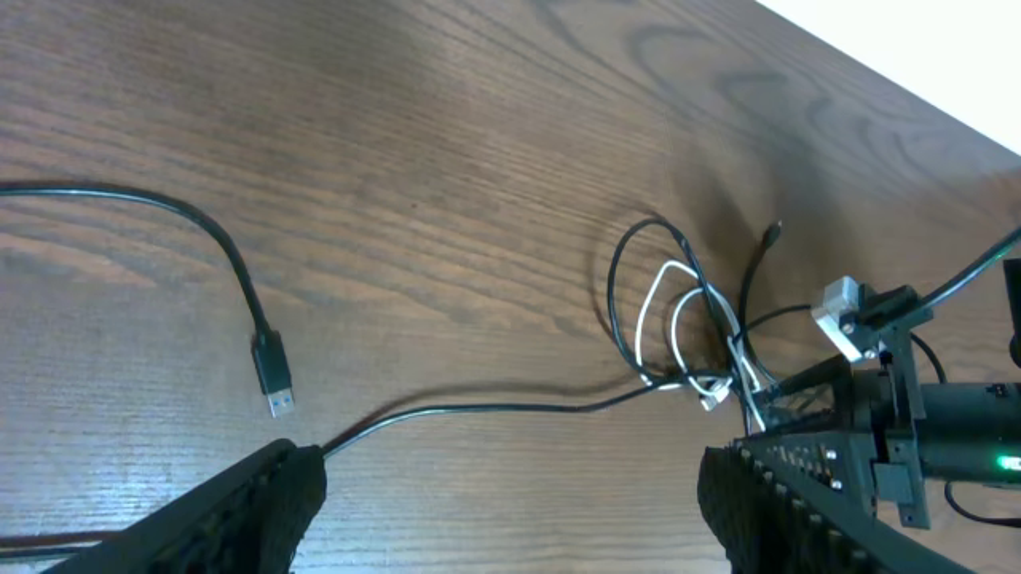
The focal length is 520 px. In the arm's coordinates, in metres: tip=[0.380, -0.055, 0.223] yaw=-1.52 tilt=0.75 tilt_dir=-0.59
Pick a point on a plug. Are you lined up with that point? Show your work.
Plug: at (275, 383)
Going straight down, the gripper lands at: (315, 386)
Gap right in the picture ≈ -0.022 m
Gap up in the picture ≈ 0.002 m
Picture right, in the arm's axes = (cos(yaw), sin(yaw)) = (cos(-1.52), sin(-1.52)) = (0.051, -0.999)
Picture up, in the arm's axes = (-sin(yaw), cos(yaw)) = (0.999, 0.051)
Move = gap right * picture right + gap up * picture up = -0.022 * (0.051, -0.999) + 0.002 * (0.999, 0.051) = (0.001, 0.022) m
New position = tip + move = (0.380, -0.055) + (0.001, 0.022) = (0.381, -0.033) m
Length of the move = sqrt(0.001^2 + 0.022^2) = 0.022 m
Lined up (within 0.02 m)? 0.022 >= 0.02, so no
